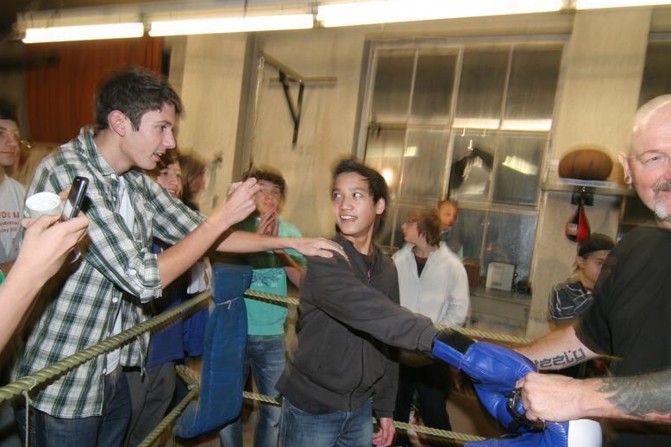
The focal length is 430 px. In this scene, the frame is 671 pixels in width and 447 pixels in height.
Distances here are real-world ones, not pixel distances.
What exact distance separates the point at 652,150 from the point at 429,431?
1.78m

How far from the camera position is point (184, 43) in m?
6.22

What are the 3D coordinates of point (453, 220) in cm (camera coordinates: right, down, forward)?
(127, -3, 467)

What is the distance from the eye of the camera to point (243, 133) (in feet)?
19.4

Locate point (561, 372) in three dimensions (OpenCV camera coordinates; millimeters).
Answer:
(1623, 1068, 3032)

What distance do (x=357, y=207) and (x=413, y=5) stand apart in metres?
1.79

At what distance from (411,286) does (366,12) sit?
2122 mm

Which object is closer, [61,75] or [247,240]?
[247,240]

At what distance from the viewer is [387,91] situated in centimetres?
573

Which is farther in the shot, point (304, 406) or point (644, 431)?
point (304, 406)

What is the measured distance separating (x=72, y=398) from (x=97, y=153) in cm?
94

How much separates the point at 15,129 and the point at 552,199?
4880 millimetres

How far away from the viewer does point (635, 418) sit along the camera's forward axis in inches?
41.5

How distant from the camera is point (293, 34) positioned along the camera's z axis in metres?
5.90

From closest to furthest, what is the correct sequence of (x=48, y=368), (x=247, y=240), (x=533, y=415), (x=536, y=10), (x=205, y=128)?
(x=533, y=415) < (x=48, y=368) < (x=247, y=240) < (x=536, y=10) < (x=205, y=128)

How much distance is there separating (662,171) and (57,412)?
225cm

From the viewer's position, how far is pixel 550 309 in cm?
303

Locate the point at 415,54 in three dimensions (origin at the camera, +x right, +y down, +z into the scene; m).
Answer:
(1.02, -2.13, 5.64)

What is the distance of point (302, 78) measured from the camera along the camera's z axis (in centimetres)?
570

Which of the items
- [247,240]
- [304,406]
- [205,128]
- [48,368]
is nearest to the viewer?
[48,368]

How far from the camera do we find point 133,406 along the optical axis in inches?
81.0

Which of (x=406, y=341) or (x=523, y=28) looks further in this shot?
(x=523, y=28)

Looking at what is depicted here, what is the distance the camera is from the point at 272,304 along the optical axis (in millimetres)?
3013
